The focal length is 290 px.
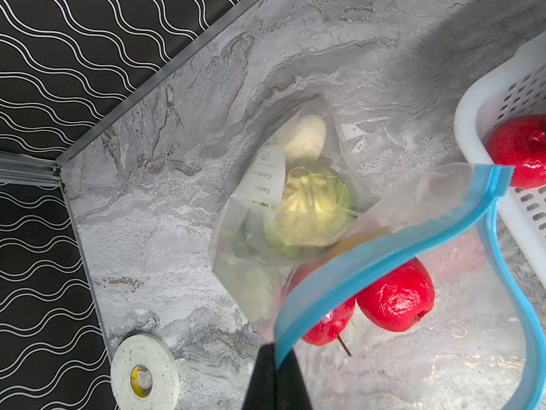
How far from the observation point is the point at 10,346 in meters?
0.427

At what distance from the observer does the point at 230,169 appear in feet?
1.329

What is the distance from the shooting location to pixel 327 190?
323 mm

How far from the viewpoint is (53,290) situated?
1.663 ft

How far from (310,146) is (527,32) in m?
0.243

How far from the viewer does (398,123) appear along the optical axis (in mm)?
326

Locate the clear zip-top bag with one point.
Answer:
(411, 359)

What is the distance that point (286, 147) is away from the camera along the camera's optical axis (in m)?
0.342

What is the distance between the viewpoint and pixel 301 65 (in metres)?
0.372

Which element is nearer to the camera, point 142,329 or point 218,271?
point 218,271

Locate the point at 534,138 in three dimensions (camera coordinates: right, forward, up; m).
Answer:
(0.215, 0.231, 0.051)

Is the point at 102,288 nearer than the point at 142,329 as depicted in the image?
No

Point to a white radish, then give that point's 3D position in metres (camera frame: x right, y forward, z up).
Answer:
(303,136), at (0.037, 0.342, 0.076)

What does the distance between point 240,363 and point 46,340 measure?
0.321 m

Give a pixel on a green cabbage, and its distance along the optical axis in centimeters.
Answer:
(310, 211), 31.2 centimeters

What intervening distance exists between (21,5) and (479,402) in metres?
0.639

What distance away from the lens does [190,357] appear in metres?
0.415

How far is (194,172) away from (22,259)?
0.330 m

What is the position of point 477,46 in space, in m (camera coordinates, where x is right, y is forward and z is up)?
(0.219, 0.300, 0.158)
